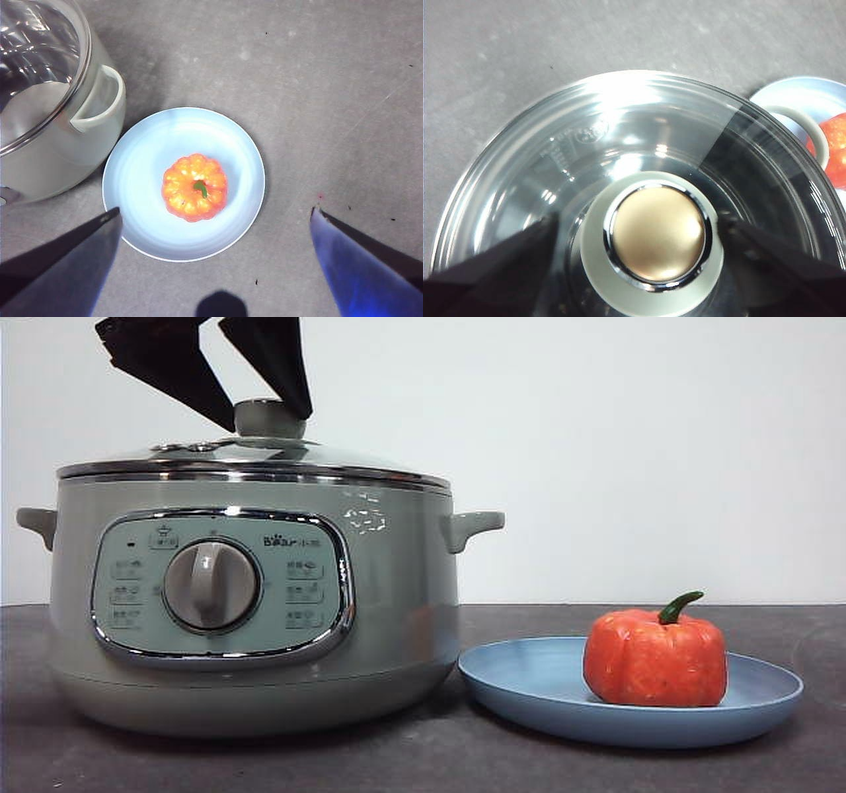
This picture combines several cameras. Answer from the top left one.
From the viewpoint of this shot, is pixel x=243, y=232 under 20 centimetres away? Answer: No
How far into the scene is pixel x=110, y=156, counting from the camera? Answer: 37.7 centimetres.
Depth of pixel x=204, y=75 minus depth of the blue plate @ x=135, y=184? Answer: 6.7 centimetres.
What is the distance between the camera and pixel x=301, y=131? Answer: 41.9 centimetres from the camera.
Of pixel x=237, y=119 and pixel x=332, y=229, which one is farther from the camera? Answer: That would be pixel x=237, y=119.
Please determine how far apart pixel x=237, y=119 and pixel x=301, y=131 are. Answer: Around 9.2 centimetres, point to point.
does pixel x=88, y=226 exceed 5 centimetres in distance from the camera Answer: Yes
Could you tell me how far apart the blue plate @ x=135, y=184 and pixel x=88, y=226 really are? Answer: It comes to 28.9 centimetres.
